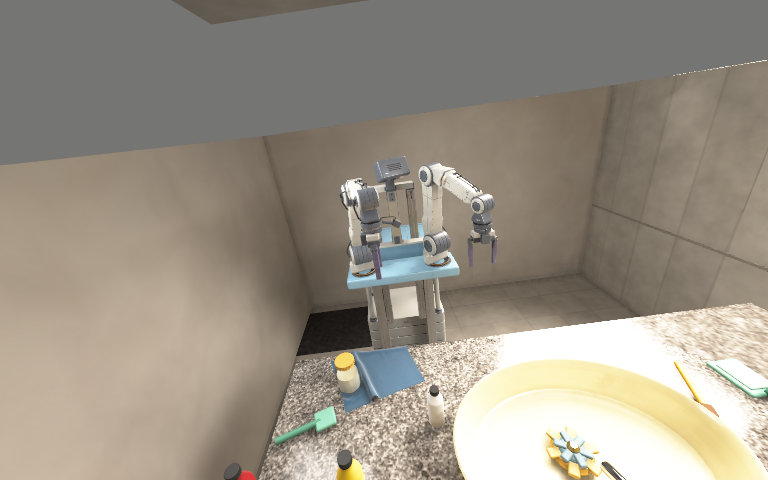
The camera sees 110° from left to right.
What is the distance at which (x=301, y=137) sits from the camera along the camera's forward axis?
2.406m

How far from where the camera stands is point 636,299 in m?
2.385

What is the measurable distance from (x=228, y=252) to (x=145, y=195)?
0.589 m

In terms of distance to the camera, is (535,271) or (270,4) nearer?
(270,4)

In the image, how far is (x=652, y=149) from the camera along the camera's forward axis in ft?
6.786

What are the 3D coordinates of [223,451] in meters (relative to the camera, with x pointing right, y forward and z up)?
(-0.815, 1.390, -1.074)

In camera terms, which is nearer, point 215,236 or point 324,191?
point 215,236

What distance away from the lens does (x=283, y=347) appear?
2.243 metres

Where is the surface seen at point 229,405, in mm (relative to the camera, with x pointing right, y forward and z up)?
(-837, 1484, -897)

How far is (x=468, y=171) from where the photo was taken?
101.24 inches

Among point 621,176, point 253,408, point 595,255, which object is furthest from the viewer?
point 595,255

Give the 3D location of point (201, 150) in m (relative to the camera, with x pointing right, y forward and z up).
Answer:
(-1.027, 1.541, 0.504)

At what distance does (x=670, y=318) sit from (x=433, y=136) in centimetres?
195.1

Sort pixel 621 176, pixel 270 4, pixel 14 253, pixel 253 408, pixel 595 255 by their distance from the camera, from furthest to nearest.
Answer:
pixel 595 255 → pixel 621 176 → pixel 270 4 → pixel 253 408 → pixel 14 253

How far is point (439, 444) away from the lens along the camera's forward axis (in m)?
0.882

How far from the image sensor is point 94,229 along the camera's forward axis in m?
0.923

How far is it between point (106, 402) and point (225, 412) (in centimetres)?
67.8

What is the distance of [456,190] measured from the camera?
1.071 metres

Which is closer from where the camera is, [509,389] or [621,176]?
[509,389]

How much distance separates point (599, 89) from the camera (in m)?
2.338

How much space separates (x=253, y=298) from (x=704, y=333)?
2.343 m

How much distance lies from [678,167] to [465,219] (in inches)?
60.02

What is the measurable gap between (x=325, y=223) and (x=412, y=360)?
5.960 ft
